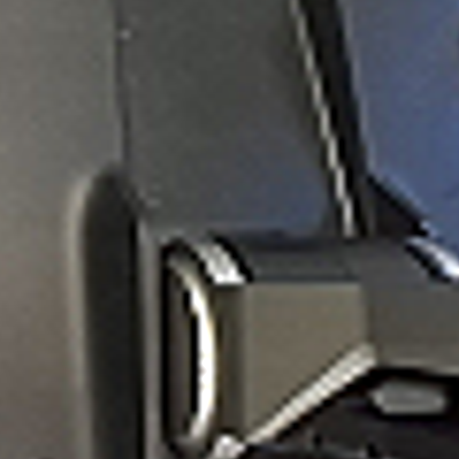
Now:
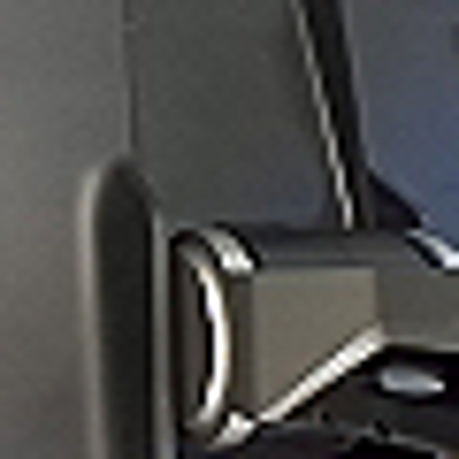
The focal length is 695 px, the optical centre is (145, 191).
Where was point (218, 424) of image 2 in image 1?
[208, 443]
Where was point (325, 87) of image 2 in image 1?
[325, 91]
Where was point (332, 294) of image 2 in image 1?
[321, 311]
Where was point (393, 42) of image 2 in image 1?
[396, 43]
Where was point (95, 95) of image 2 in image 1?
[84, 103]
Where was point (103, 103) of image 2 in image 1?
[91, 110]
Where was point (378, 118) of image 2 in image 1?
[380, 122]
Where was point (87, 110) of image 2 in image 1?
[76, 118]
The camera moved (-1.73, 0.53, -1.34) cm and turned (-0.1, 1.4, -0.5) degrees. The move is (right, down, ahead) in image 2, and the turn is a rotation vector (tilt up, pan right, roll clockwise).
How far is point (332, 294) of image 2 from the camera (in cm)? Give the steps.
Match in image 1: (321, 311)
Lens distortion: small
With the camera's turn undone = (321, 311) rotated by (0.1, -1.4, 0.5) degrees = (302, 311)
Parallax in x = 302 - 332 = -30 px
Pixels from centre = 302 - 145 = 157 px
Depth = (focal length * move right - pixels from centre * move ahead) / parallax = (695 * (-1.73) - 157 * (-1.34)) / (-30) = (-1202.35 - (-210.38)) / (-30) = -991.97 / (-30) = 33.1 cm
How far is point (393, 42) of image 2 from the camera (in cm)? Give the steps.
Match in image 1: (396, 43)
Lens distortion: small
With the camera's turn undone = (396, 43) rotated by (0.1, -1.4, 0.5) degrees = (378, 45)
Parallax in x = 378 - 393 = -15 px
Pixels from centre = 378 - 145 = 233 px
Depth = (focal length * move right - pixels from centre * move ahead) / parallax = (695 * (-1.73) - 233 * (-1.34)) / (-15) = (-1202.35 - (-312.22)) / (-15) = -890.13 / (-15) = 59.3 cm
